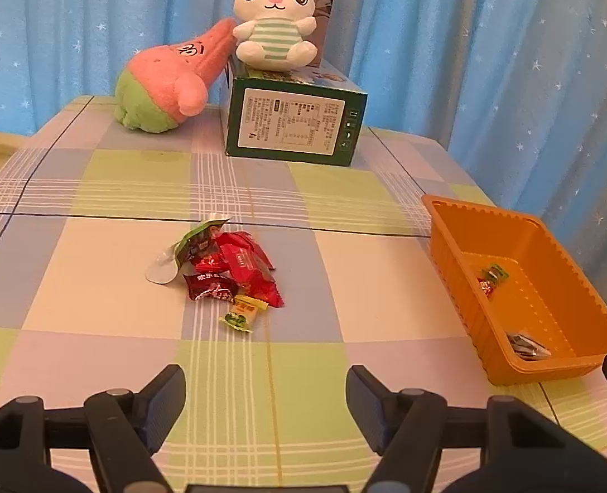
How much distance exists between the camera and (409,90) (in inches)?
36.85

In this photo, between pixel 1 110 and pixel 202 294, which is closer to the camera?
pixel 202 294

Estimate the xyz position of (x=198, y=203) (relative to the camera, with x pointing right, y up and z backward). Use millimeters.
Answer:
(-130, 54, -508)

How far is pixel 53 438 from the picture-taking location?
0.07 metres

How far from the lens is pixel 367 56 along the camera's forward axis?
90.7 cm

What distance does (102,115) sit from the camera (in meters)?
0.68

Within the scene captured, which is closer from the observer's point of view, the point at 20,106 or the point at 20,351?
the point at 20,351

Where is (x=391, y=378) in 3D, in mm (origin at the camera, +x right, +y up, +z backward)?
(82, -118, -360)

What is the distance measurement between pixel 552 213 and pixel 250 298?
1.05 m

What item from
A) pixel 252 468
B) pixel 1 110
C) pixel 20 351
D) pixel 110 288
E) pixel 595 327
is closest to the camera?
pixel 252 468

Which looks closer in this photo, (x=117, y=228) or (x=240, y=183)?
(x=117, y=228)

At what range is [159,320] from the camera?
0.35 m

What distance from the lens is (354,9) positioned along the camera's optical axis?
0.76m

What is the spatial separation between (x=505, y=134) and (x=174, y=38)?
2.781 ft

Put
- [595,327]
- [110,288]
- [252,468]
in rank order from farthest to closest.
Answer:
[595,327] → [110,288] → [252,468]

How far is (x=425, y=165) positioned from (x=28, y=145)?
27.87 inches

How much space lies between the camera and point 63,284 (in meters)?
0.36

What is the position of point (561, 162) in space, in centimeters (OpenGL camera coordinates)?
(70.5, 23.6, -96.4)

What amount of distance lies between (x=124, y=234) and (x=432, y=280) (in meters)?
0.36

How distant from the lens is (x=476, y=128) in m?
0.97

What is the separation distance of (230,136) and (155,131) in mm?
137

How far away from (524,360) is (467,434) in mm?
299

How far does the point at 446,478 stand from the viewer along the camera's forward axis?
27.8 cm
